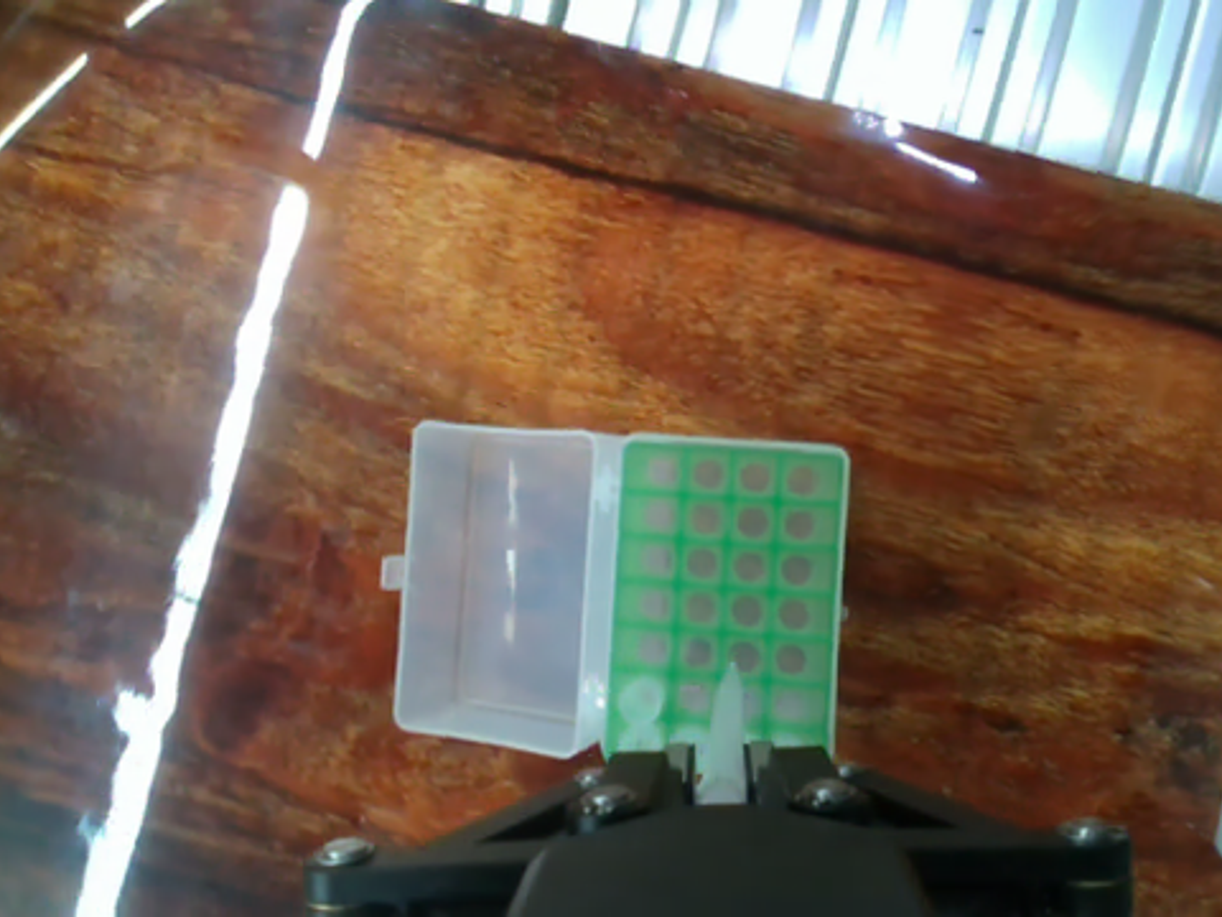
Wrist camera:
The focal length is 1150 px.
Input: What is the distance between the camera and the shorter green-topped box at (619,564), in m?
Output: 0.430
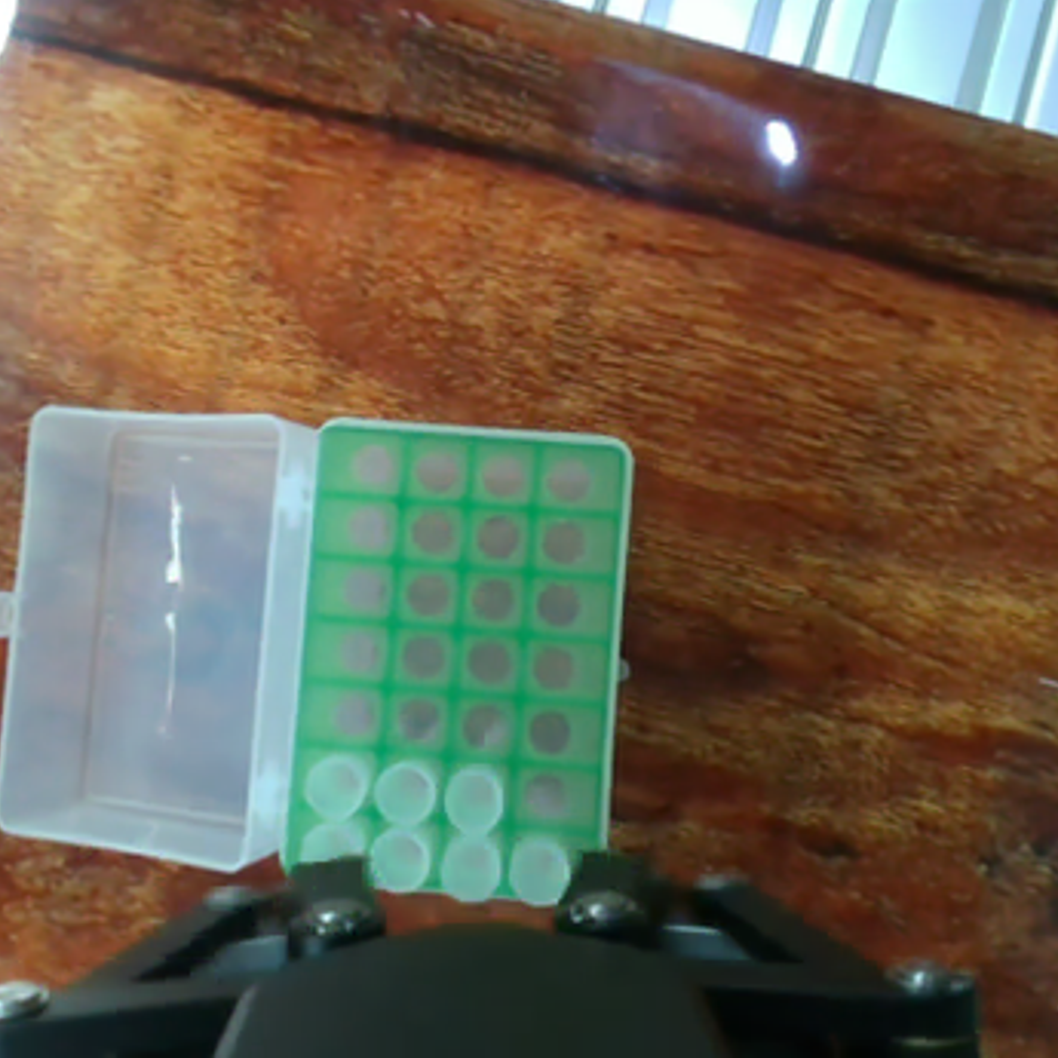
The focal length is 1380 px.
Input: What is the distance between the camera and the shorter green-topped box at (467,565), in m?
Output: 0.369
